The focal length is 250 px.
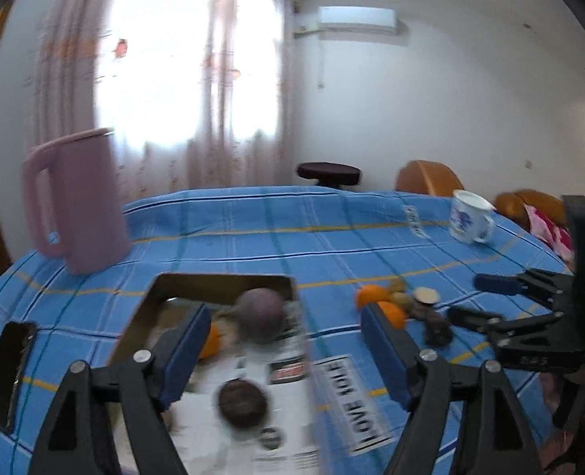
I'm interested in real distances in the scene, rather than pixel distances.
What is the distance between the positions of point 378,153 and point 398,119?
43.2 cm

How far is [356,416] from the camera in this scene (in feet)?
0.475

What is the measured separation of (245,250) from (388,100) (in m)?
2.464

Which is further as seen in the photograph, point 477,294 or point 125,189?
point 125,189

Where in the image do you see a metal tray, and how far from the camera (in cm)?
(146, 301), 19.7 cm

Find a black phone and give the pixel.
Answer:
(7, 373)

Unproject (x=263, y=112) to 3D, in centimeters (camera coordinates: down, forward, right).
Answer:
(-108.9, 192.8, -24.9)

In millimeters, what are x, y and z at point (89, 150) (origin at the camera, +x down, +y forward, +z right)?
(-126, 240, -284)

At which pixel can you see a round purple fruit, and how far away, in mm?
(261, 308), 200 mm

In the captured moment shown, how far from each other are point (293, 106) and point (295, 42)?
81.5 centimetres

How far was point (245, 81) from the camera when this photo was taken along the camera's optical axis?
60.74 inches

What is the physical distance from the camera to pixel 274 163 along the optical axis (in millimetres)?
2205

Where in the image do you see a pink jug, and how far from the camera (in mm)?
(77, 200), 245 mm

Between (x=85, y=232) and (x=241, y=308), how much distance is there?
0.907 feet

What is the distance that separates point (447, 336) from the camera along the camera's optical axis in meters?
0.198

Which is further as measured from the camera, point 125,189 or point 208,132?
point 208,132

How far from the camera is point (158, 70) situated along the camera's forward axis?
84.0 cm

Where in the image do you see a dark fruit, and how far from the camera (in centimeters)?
(243, 402), 13.4 centimeters

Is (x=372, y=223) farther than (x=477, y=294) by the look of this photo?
Yes

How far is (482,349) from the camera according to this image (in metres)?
0.189

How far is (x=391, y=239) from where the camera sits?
17.05 inches

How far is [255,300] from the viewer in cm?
20.3
